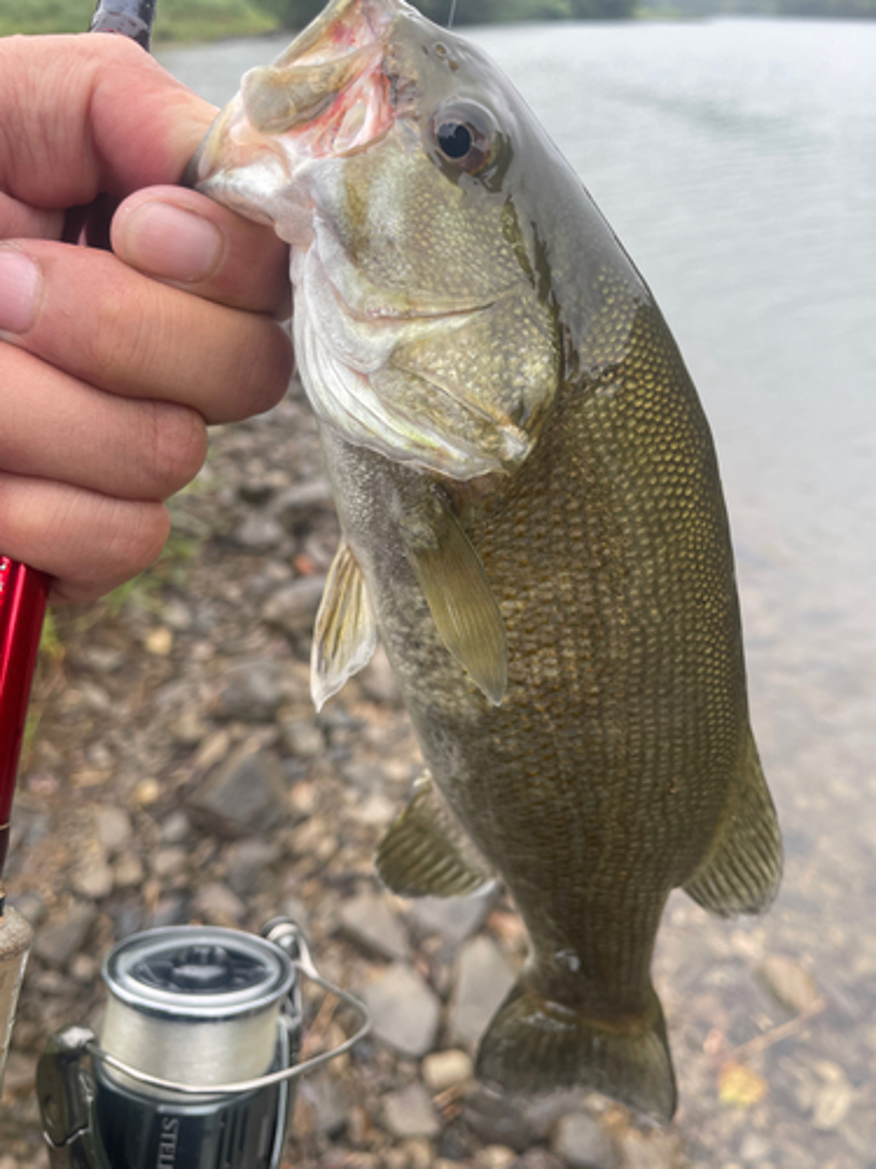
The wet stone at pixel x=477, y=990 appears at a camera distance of 83.8 centimetres.
